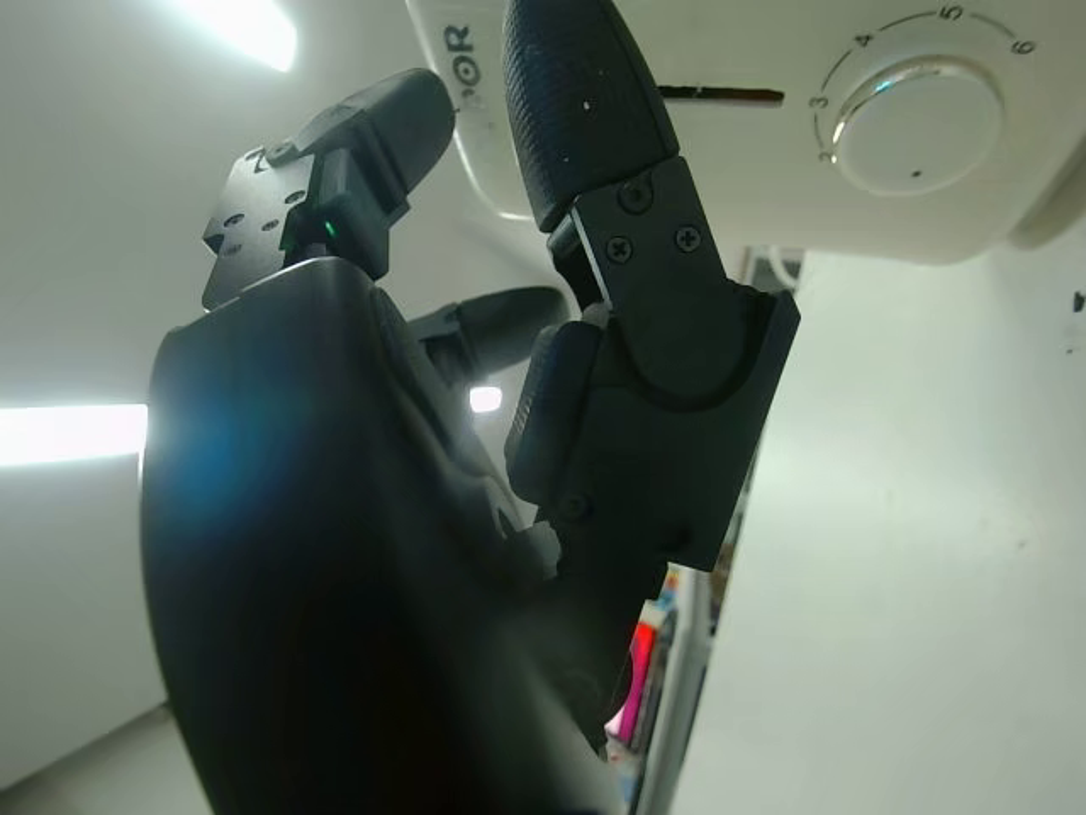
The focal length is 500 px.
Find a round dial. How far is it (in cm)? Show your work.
Pixel: (922, 123)
Endpoints: (917, 58), (917, 194)
Size in pixels = 194 - 58 = 136 px
Physical size ≈ 2.7 cm
Depth = focal length × physical size / size in pixels = 500 × 2.7 / 136 = 9.9 cm
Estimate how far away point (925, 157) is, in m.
0.104
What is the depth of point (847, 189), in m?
0.129
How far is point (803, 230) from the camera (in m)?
0.147
